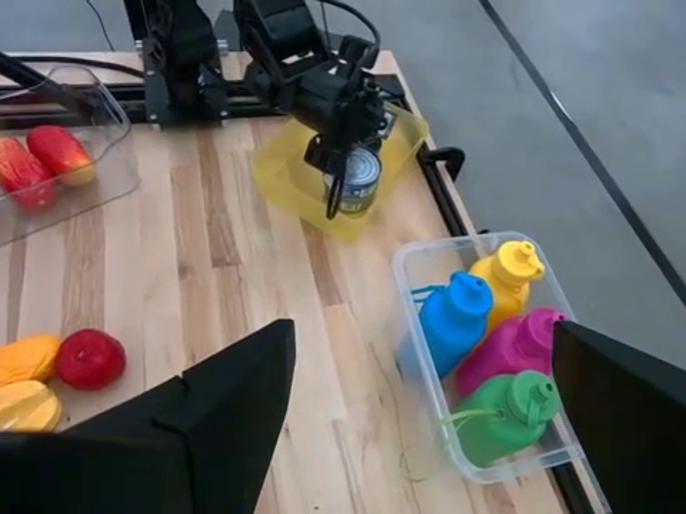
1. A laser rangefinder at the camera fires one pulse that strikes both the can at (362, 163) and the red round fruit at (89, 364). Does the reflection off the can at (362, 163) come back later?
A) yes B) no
A) yes
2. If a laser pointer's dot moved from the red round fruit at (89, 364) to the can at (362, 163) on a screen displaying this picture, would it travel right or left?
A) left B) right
B) right
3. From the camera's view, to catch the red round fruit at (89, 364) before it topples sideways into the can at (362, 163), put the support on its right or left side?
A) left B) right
B) right
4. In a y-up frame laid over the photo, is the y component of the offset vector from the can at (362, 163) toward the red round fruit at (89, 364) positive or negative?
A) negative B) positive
A) negative
